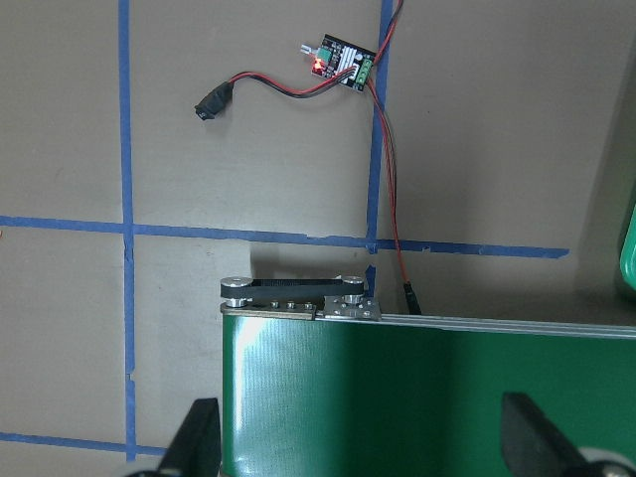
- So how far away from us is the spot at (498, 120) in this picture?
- It's roughly 41.8 centimeters from the lens.
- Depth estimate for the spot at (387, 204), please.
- Looks like 43.6 centimeters.
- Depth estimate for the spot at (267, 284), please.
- The spot at (267, 284) sits about 39.4 centimeters away.
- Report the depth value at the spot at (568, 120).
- Roughly 41.4 centimeters.
